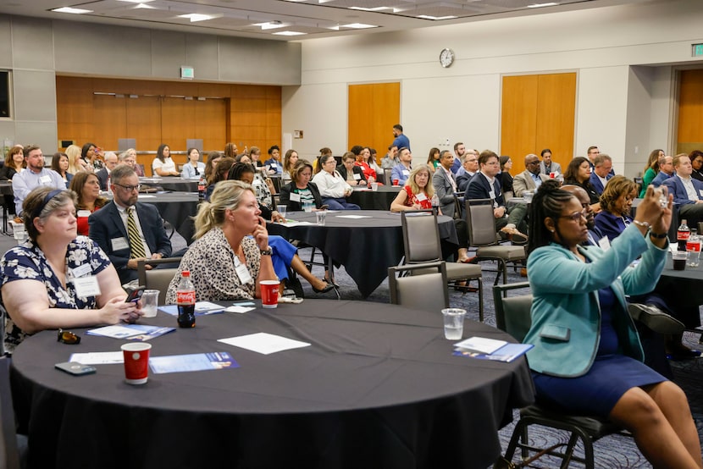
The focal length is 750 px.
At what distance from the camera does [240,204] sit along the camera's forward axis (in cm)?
376

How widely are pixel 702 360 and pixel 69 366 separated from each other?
14.3ft

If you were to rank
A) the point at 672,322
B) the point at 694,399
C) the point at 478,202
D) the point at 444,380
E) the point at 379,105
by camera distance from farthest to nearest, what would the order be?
the point at 379,105 > the point at 478,202 > the point at 694,399 > the point at 672,322 > the point at 444,380

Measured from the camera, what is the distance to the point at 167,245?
5598mm

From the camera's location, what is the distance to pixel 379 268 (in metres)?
6.69

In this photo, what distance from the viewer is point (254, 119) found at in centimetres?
2052

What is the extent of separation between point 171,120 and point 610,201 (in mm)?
15974

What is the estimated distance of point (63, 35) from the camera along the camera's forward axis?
16188 mm

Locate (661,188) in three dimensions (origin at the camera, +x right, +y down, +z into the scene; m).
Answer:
(1.20, -0.18, 2.89)

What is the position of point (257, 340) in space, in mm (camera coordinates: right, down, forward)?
(-355, 399, 2818)

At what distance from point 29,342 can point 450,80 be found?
14987mm

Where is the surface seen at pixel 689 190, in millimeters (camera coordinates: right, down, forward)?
(4153, -537, 9234)

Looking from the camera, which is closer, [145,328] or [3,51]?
[145,328]

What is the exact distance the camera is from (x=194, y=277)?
360cm

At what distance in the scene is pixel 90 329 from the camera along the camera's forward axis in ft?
9.67

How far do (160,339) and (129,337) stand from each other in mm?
121

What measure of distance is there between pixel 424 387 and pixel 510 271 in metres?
6.90

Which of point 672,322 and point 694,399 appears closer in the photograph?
point 672,322

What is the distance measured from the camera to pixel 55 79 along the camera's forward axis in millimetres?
16891

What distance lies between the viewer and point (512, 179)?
36.7 ft

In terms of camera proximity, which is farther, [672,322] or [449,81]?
[449,81]

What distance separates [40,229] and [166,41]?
15518 millimetres

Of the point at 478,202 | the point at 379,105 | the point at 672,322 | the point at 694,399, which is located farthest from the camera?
the point at 379,105
